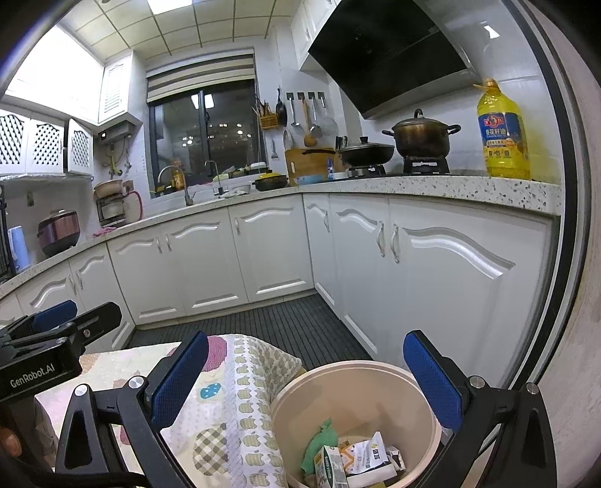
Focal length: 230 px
The depth of the lidded pot at x=422, y=135 is 25.0 in.
A string stretched from the lidded pot at x=422, y=135 to the crumpled white wrapper at x=370, y=456 would measure 36.5 in.
Relative to the camera, the crumpled white wrapper at x=370, y=456 sits at a depth of 12.4 in.
Of the point at x=129, y=214 and the point at x=257, y=351, the shallower in depth is the point at x=257, y=351.
